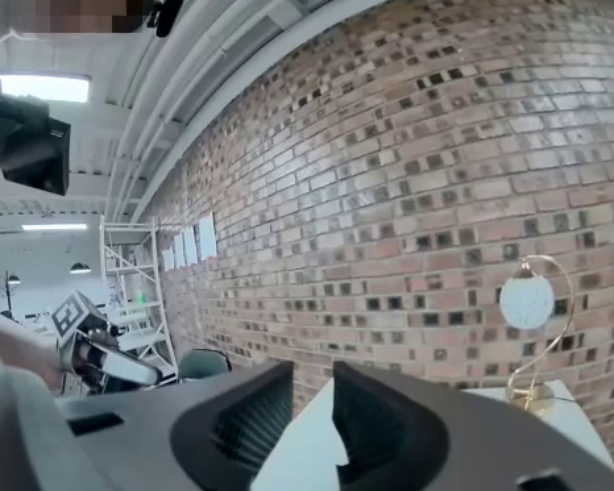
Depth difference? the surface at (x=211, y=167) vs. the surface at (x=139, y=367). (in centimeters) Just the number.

109.4

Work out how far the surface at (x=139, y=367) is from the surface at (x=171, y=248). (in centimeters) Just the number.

190.2

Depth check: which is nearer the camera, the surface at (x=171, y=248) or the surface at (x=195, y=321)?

surface at (x=195, y=321)

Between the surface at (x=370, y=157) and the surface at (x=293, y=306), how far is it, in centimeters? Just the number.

68.1

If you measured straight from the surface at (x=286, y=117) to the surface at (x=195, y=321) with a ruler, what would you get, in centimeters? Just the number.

162.2

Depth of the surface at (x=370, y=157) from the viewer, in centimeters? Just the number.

65.6

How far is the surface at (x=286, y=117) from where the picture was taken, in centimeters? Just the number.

88.4

